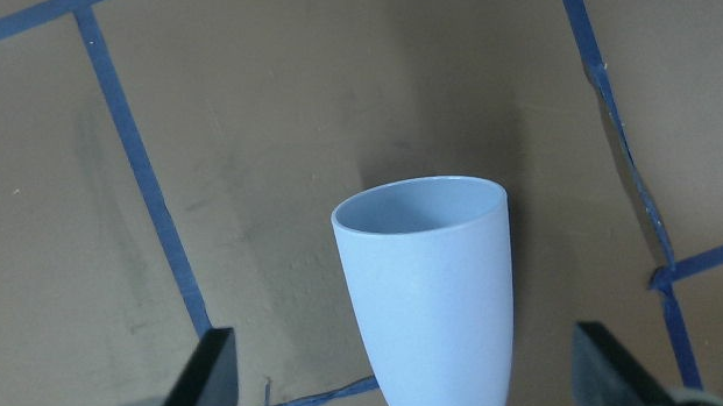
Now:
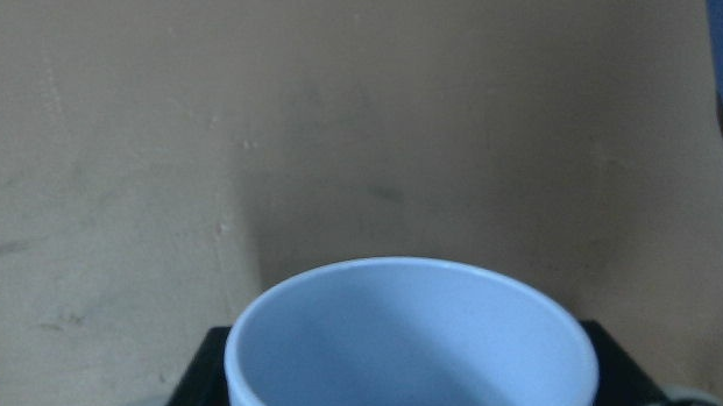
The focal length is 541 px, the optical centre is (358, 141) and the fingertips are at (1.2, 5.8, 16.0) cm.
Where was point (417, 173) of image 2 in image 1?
[416, 131]
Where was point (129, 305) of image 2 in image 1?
[268, 226]
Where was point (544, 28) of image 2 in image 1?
[473, 37]
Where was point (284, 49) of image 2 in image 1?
[332, 73]
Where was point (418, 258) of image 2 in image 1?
[423, 177]
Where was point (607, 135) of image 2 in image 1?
[520, 92]
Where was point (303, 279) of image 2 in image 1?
[361, 195]
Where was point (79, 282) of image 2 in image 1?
[239, 217]
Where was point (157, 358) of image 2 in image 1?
[287, 255]
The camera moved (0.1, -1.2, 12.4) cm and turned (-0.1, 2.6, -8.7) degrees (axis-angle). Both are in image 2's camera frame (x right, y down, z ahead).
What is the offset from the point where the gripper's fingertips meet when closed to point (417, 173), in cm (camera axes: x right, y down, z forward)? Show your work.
Same point in image 1: (416, 131)
Lens distortion: small
Corrected for the turn = (416, 131) rotated by (0.1, -2.6, 8.7) degrees = (392, 137)
Disparity in y = 137 - 173 = -36 px
Pixels from centre = 137 - 141 = -4 px
Depth = (focal length * move down - pixels from centre * move ahead) / disparity = (541 * (-1.2) - (-4) * 12.4) / (-36) = (-649.2 - (-49.6)) / (-36) = -599.6 / (-36) = 16.7 cm
Right of the camera = (x - centre x) * depth / focal length = (417 - 358) * 16.7 / 541 = 1.8 cm
Down from the camera = (y - centre y) * depth / focal length = (173 - 141) * 16.7 / 541 = 1.0 cm
Offset = (right, down, depth) - fingertips = (1.8, 1.0, 16.7) - (1.2, 5.8, 16.0) = (0.6, -4.8, 0.7) cm
Is that point where the fingertips would close? no
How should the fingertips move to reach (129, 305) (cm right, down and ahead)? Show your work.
Same point in image 1: (268, 226)
Lens distortion: small
Corrected for the turn = (268, 226) rotated by (0.1, -2.6, 8.7) degrees = (231, 209)
Disparity in x = 231 - 129 = 102 px
Pixels from centre = 231 - 358 = -127 px
Depth = (focal length * move right - pixels from centre * move ahead) / disparity = (541 * 0.1 - (-127) * 12.4) / 102 = (54.1 - (-1574.8)) / 102 = 1628.9 / 102 = 16.0 cm
Right of the camera = (x - centre x) * depth / focal length = (129 - 358) * 16.0 / 541 = -6.8 cm
Down from the camera = (y - centre y) * depth / focal length = (305 - 141) * 16.0 / 541 = 4.9 cm
Offset = (right, down, depth) - fingertips = (-6.8, 4.9, 16.0) - (1.2, 5.8, 16.0) = (-8.0, -0.9, 0.0) cm
Is that point where the fingertips would close? no
